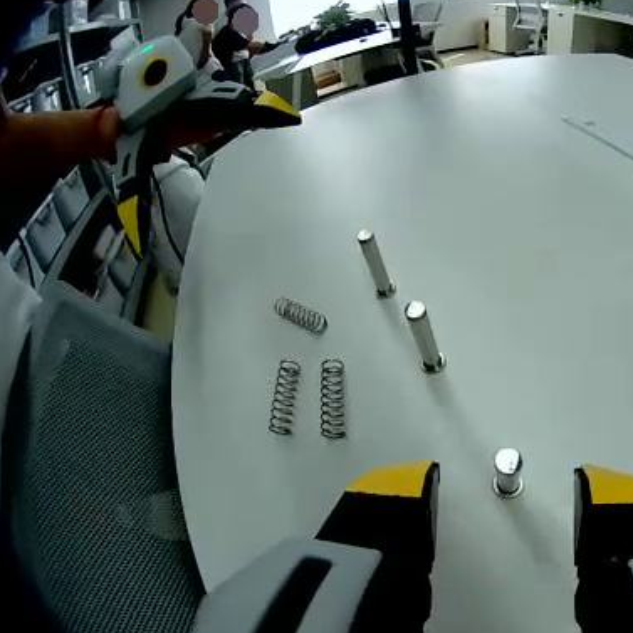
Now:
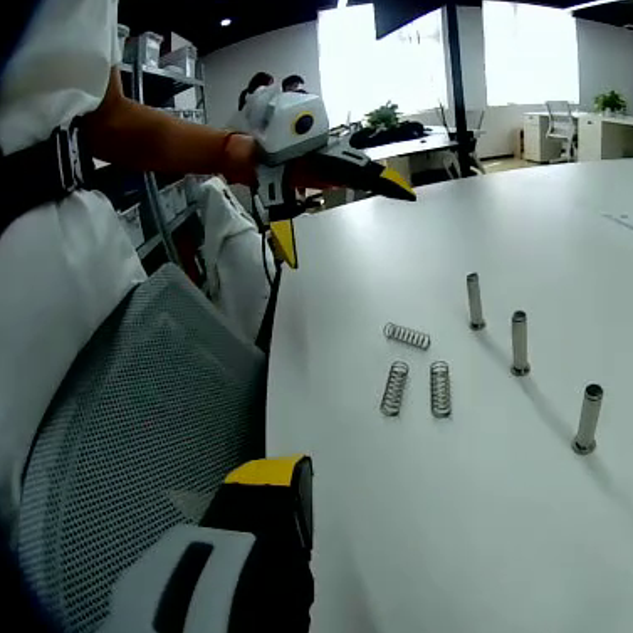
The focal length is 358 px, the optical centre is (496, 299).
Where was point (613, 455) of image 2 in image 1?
[548, 505]
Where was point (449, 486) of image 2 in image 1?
hidden
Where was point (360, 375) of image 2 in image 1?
[251, 372]
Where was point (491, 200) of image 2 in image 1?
[430, 104]
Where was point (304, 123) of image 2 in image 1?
[156, 71]
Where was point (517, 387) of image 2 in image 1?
[428, 390]
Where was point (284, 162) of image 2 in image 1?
[144, 124]
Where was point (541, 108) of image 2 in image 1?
out of view
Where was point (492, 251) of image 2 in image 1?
[420, 173]
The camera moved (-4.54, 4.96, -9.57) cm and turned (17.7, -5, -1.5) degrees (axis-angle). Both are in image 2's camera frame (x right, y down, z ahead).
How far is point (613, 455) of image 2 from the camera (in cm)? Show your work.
In image 1: (548, 505)
Lens distortion: too large to triangulate
Depth ~ 22.5 cm
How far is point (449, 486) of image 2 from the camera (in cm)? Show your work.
In image 1: hidden, so can't triangulate
Depth ~ 21.3 cm
